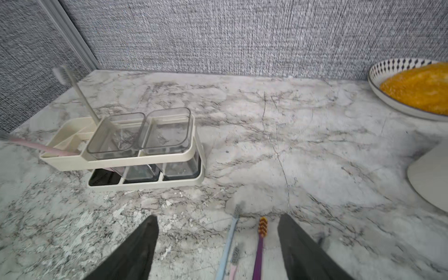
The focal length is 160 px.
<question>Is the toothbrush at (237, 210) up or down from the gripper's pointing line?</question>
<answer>Down</answer>
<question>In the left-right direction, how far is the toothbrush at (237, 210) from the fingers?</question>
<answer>Right 0.030 m</answer>
